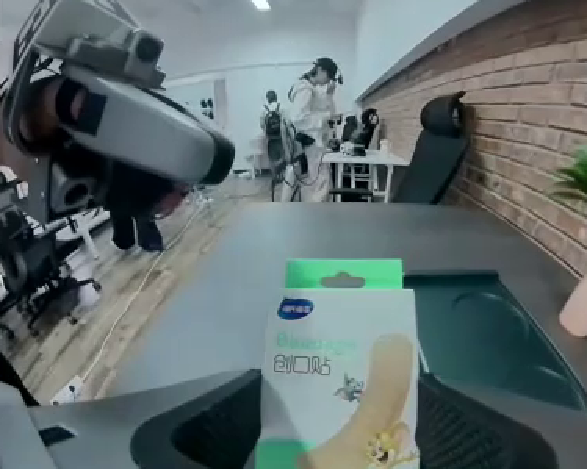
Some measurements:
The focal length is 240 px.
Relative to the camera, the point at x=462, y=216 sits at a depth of 60 cm.
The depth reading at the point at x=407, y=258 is 42 cm.
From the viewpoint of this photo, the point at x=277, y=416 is 8 cm away.
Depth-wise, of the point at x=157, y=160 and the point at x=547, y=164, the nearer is the point at x=157, y=160.
